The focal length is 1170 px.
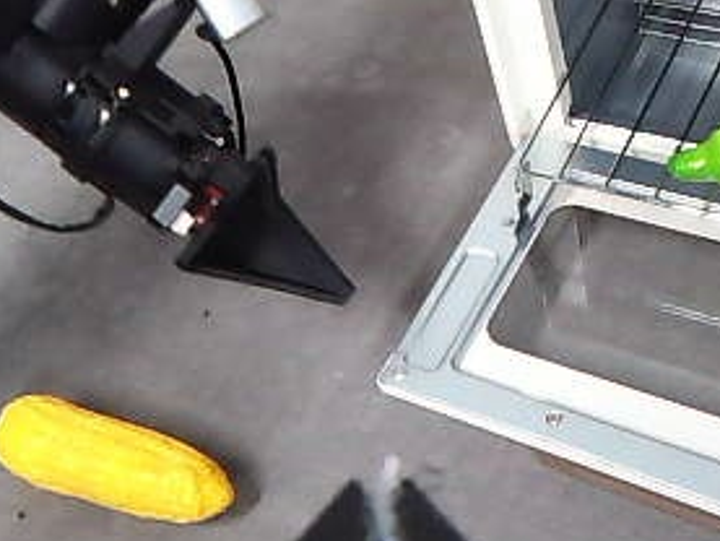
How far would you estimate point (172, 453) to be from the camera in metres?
0.553

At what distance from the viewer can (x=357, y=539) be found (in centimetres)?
11.1

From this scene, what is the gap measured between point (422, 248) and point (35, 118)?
8.74 inches

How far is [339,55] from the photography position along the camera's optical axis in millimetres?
727

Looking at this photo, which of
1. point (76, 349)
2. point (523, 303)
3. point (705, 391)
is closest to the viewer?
point (705, 391)

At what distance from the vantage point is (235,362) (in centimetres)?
61.7

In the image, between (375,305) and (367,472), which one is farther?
(375,305)

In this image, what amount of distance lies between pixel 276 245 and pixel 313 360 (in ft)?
0.262

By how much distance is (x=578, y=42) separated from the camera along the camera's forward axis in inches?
22.25

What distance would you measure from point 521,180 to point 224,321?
183 millimetres

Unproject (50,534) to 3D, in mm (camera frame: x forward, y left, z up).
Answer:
(588, 154, -132)

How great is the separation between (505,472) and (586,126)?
175 millimetres

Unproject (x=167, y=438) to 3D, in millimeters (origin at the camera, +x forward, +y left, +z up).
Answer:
(565, 92, -81)

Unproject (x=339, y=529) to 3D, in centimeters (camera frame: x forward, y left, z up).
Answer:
(11.4, 0.2, -2.5)

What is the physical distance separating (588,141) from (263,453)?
22.4 centimetres

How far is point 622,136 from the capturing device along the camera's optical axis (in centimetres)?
56.9

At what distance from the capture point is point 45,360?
652 mm

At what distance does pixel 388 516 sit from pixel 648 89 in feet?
1.734

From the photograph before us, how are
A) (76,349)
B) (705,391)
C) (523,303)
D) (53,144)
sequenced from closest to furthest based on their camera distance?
(53,144), (705,391), (523,303), (76,349)

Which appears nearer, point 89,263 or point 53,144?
point 53,144

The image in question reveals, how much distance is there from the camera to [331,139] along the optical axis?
690 millimetres

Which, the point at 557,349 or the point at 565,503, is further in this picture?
the point at 557,349

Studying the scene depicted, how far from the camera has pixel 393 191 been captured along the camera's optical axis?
25.81 inches
